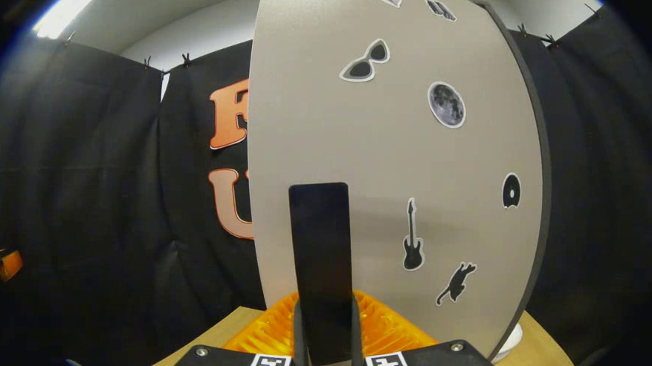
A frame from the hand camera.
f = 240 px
(1) distance from camera to pixel 221,148 (cm)?
Solution: In camera coordinates, pixel 221,148 has a depth of 101.5cm.
(2) What's the as-the-crow-flies distance from pixel 221,148 to pixel 225,128 (cm)?
Solution: Going straight from pixel 221,148 to pixel 225,128 covers 10.7cm.
(3) I want to know how far pixel 131,122 is from the camera. Report lengths in cm.
Solution: The picture puts pixel 131,122 at a depth of 70.6cm.
(4) Which lies at the greater depth: pixel 195,186 or pixel 167,297?
Solution: Comparing how far pixel 195,186 and pixel 167,297 are from the camera, the farther is pixel 195,186.
(5) Of pixel 232,37 and pixel 216,291, which lies nearer to the camera?
Solution: Of pixel 232,37 and pixel 216,291, the camera is closer to pixel 216,291.
(6) how far apart pixel 216,291 and pixel 131,122
Report lengths in cm.
Solution: Measured in 3D, the distance from pixel 216,291 to pixel 131,122 is 90.6cm.
(7) i need the depth for pixel 225,128
Report lengths in cm.
Solution: The range from the camera to pixel 225,128 is 100.4cm.
